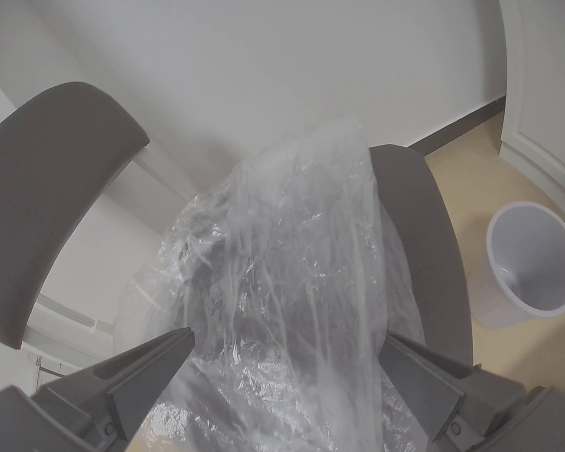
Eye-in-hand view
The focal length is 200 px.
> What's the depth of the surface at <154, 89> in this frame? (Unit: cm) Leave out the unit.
37.8
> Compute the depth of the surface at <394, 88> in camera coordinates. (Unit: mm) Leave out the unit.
506
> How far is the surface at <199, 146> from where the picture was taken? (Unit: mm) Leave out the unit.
513
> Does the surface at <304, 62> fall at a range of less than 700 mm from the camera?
Yes.
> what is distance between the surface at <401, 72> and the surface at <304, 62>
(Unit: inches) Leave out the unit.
12.8
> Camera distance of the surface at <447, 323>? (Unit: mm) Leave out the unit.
100
